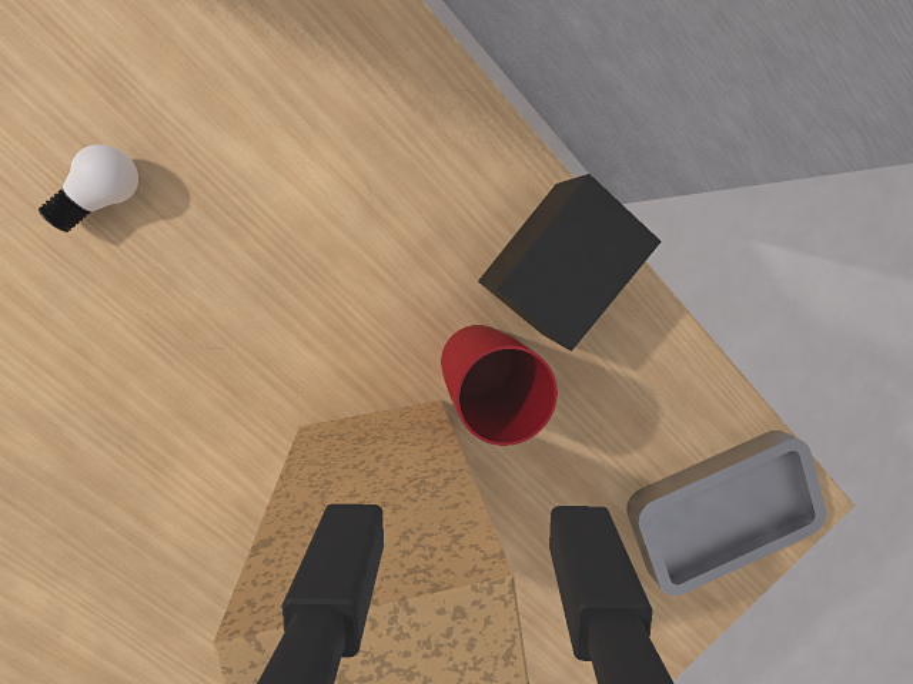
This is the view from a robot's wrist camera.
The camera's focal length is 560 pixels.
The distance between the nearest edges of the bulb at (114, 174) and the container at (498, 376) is 153 mm.
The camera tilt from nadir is 13 degrees.
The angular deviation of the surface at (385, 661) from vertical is 90 degrees.
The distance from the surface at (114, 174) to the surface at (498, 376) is 193 mm.
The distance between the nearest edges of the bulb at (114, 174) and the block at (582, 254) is 157 mm.
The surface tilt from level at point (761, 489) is 0 degrees.
